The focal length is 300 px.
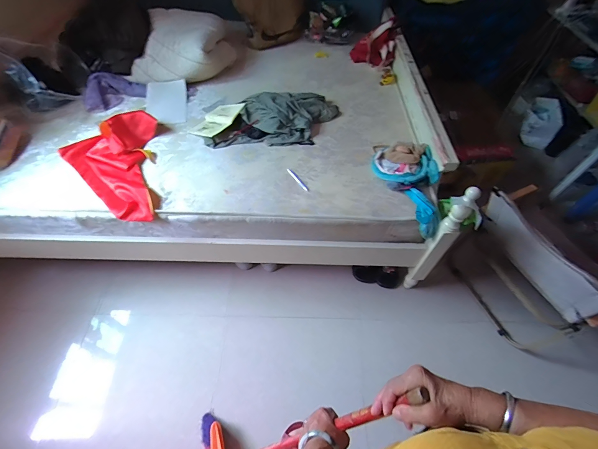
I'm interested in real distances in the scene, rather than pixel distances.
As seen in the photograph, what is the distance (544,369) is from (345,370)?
79.4 centimetres

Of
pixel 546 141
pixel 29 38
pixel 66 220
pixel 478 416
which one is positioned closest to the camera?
pixel 478 416

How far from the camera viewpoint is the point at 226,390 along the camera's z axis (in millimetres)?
1260

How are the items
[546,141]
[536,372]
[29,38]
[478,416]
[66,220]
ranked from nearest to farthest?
[478,416] < [66,220] < [536,372] < [29,38] < [546,141]

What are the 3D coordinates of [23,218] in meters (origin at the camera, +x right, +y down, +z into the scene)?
(-0.985, -0.020, 1.069)

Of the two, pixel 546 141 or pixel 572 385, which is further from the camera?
pixel 546 141

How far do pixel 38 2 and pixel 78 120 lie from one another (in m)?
0.57

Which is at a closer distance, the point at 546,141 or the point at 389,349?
the point at 389,349

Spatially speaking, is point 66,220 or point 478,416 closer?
point 478,416

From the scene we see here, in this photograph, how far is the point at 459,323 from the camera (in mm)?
1354

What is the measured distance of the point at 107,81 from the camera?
1416 mm

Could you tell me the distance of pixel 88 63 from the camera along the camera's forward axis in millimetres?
1458

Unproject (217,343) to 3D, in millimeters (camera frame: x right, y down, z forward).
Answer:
(-366, 532, 1338)

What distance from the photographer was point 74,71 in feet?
4.63

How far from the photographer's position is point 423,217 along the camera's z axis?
106.7cm

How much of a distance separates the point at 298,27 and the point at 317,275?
4.553 ft

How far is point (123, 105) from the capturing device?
4.687 ft

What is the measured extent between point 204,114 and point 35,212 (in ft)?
2.49

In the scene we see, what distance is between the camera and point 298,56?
1741 millimetres

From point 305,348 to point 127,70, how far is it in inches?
62.27

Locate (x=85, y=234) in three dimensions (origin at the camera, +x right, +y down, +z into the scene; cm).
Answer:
(-85.1, 4.1, 119.4)

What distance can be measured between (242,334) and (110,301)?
0.65 m

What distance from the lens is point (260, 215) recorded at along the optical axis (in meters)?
1.11
